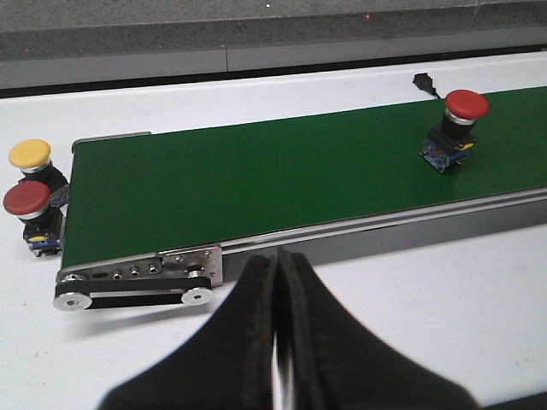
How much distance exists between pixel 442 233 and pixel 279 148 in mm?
191

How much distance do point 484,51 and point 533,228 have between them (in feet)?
1.188

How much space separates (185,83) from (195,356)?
0.596 meters

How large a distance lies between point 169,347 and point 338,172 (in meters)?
0.225

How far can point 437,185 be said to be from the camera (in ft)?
1.347

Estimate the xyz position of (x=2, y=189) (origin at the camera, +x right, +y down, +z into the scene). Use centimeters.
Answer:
(-30.9, 0.4, 48.1)

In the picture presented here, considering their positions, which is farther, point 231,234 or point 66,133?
point 66,133

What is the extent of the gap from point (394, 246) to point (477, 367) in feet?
0.422

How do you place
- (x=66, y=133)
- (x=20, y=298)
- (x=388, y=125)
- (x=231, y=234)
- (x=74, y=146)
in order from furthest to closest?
(x=66, y=133) → (x=388, y=125) → (x=74, y=146) → (x=20, y=298) → (x=231, y=234)

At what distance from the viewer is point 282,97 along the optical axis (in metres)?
0.608

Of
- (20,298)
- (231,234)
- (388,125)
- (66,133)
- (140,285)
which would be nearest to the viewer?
(140,285)

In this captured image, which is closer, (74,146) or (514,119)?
(74,146)

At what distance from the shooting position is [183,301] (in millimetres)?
364

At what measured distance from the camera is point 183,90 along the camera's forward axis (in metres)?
0.610

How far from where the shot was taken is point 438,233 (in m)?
0.437

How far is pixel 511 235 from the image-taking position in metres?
0.459

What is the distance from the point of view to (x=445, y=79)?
2.137 ft

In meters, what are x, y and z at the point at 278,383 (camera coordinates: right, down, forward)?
(0.002, 0.118, 0.251)

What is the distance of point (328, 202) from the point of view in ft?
1.291

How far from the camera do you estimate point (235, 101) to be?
23.59 inches

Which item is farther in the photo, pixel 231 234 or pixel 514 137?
pixel 514 137

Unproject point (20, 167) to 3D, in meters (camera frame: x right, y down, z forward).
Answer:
(-0.246, -0.018, 0.410)

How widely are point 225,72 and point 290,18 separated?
0.125m
